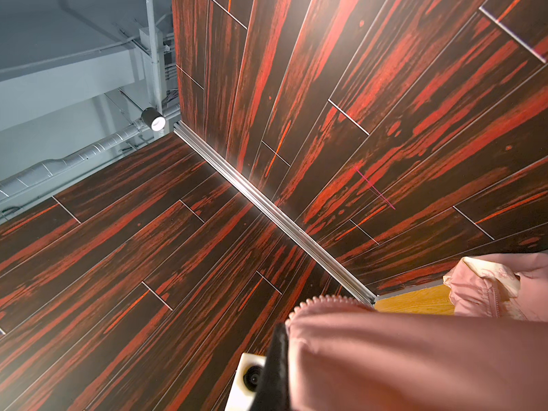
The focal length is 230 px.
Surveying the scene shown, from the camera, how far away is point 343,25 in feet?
1.29

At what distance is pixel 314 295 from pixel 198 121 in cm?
69.8

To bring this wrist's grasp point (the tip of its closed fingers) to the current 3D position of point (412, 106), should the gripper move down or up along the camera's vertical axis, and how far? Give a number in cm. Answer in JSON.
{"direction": "up", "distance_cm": 21.7}

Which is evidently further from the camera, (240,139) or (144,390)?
(240,139)

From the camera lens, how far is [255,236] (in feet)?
2.68

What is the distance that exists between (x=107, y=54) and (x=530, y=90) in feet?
8.60

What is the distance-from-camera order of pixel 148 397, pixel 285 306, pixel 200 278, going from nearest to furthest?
1. pixel 148 397
2. pixel 200 278
3. pixel 285 306

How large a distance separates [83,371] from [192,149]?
2.152 feet

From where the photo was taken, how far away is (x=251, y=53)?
1.740 feet

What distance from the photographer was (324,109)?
0.50 m

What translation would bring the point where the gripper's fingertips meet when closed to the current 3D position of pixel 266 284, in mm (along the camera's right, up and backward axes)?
(-26, -191, -660)

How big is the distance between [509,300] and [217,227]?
71.9 centimetres

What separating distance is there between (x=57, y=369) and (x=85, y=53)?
7.385 feet

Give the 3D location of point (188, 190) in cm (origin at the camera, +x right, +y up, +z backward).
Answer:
(-29.0, 4.6, -80.8)

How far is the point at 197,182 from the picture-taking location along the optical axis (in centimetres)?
83.6

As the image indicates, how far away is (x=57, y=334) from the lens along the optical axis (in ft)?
1.80

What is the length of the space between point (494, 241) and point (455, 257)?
3.67 inches

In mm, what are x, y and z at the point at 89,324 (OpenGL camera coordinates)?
(-435, -264, -574)

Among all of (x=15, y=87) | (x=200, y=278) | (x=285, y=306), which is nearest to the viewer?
(x=200, y=278)

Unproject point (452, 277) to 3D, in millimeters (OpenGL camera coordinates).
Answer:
(345, -131, -425)

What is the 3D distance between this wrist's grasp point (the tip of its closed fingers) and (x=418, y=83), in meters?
0.44

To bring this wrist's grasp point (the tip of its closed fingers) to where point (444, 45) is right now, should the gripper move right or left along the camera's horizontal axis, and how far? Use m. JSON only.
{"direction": "right", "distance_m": 0.251}

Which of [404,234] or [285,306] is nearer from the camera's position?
[404,234]

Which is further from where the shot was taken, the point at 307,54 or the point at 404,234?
the point at 404,234

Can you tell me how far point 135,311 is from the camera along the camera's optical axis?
61.1cm

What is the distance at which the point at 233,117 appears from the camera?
0.70 metres

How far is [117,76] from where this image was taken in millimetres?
2160
